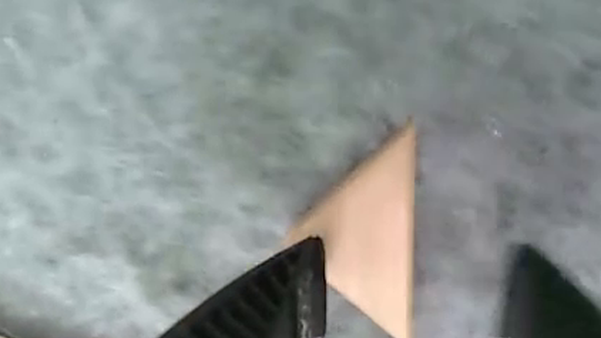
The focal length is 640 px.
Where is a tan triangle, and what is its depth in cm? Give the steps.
Position in the image: (365, 217)
Edges: (291, 231), (413, 233)
Size in pixels = √((413 - 291)² + (233 - 231)²) = 122 px
Real size ≈ 2.5 cm
Distance from the camera = focal length × real size / size in pixels = 640 × 2.5 / 122 = 13.1 cm
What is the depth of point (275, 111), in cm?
12.6
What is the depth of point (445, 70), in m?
0.119
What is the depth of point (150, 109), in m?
0.129
